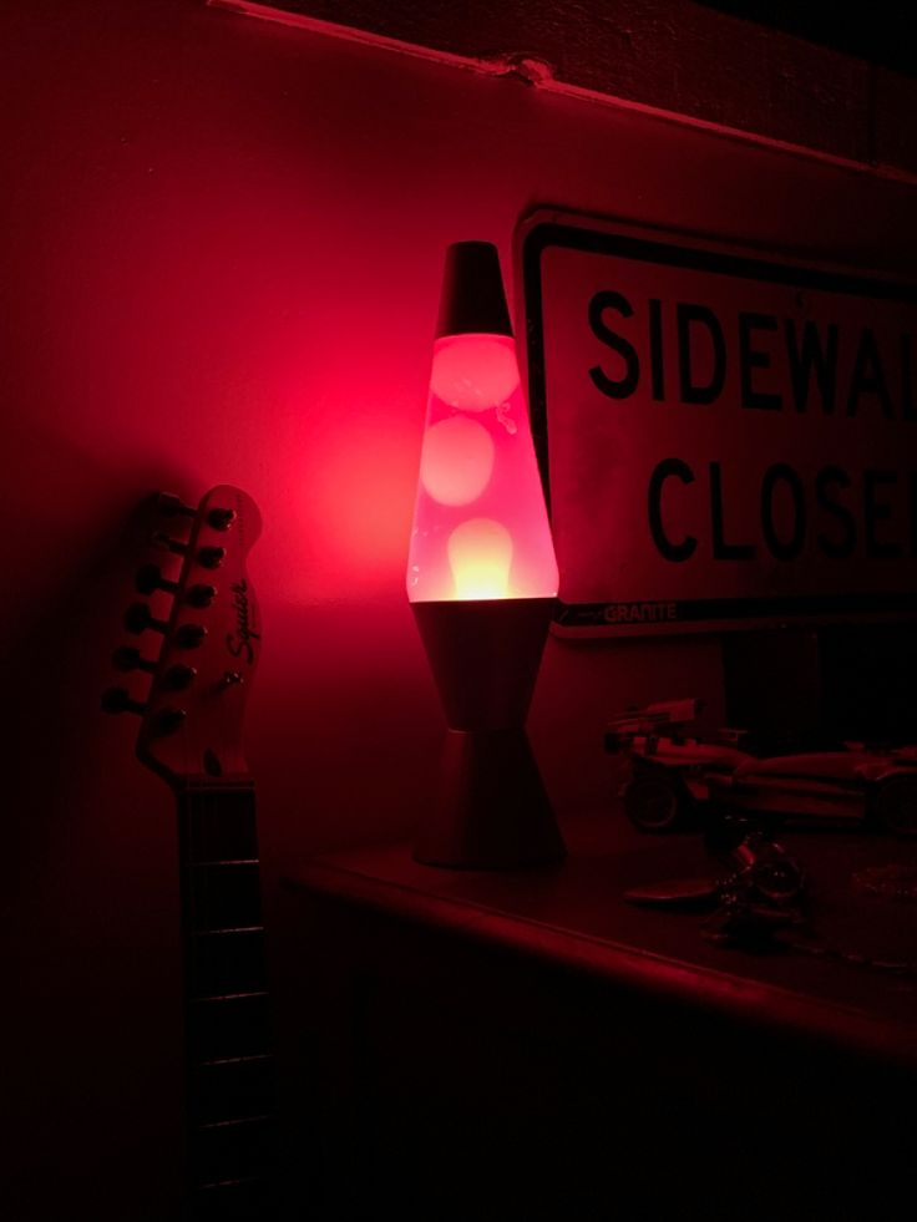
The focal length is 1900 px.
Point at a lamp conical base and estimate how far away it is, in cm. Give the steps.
Location: (489, 806)
Endpoints: (489, 868), (490, 730)
Span in the image = sqrt((490 - 489)^2 + (868 - 730)^2) = 138 px
Physical span: about 7.8 cm
Depth = focal length * physical span / span in the image = 1900 * 7.8 / 138 = 107.4 cm
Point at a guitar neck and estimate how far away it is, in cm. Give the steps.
Location: (224, 1000)
Endpoints: (217, 787), (232, 1213)
Span in the image = sqrt((232 - 217)^2 + (1213 - 787)^2) = 426 px
Physical span: about 22.4 cm
Depth = focal length * physical span / span in the image = 1900 * 22.4 / 426 = 99.9 cm
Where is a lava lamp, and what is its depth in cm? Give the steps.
Location: (482, 581)
Endpoints: (472, 242), (492, 865)
Span in the image = sqrt((492 - 472)^2 + (865 - 242)^2) = 623 px
Physical span: about 35.6 cm
Depth = focal length * physical span / span in the image = 1900 * 35.6 / 623 = 108.6 cm
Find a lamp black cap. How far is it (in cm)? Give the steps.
Location: (472, 292)
Endpoints: (471, 242), (474, 333)
Span in the image = sqrt((474 - 471)^2 + (333 - 242)^2) = 91 px
Physical span: about 5.3 cm
Depth = focal length * physical span / span in the image = 1900 * 5.3 / 91 = 110.7 cm
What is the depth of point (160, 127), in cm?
111.2
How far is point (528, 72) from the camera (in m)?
1.273
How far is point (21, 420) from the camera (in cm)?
106.1
